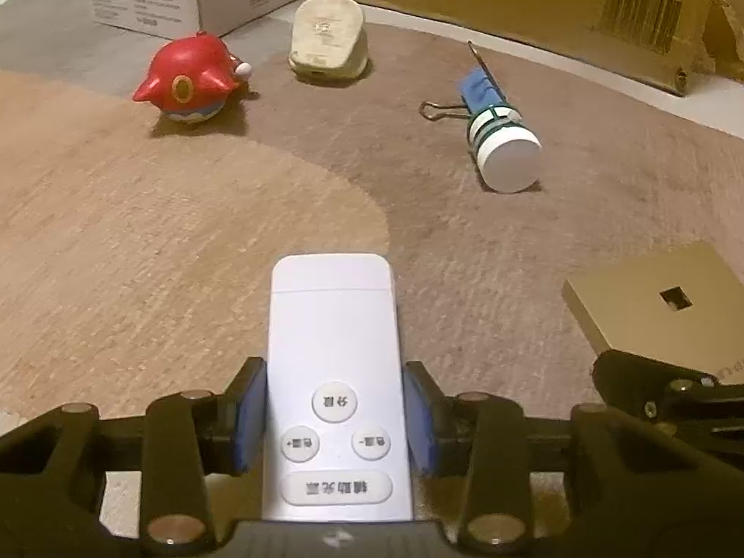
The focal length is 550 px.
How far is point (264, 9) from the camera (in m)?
0.390
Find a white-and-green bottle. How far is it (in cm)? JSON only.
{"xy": [506, 140], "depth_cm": 23.0}
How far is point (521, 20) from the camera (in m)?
0.364
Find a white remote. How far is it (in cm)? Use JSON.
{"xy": [329, 317], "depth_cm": 15.7}
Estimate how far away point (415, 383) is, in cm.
12.6
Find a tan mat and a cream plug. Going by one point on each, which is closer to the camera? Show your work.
Tan mat: pixel (95, 230), depth ~ 21.9 cm
Cream plug: pixel (325, 39), depth ~ 30.2 cm
Depths: 21.9 < 30.2
Answer: tan mat
